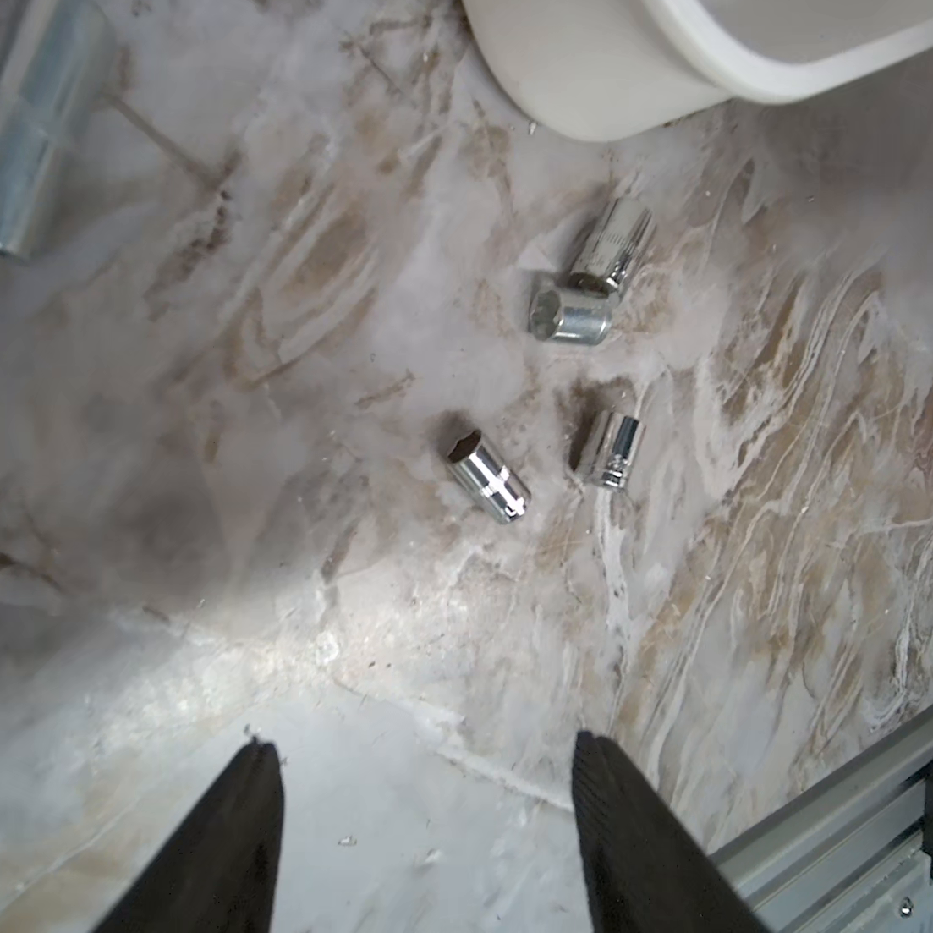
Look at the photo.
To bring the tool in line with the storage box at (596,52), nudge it right.
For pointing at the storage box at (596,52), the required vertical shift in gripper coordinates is up.
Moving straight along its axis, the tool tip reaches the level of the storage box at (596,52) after 83 mm.
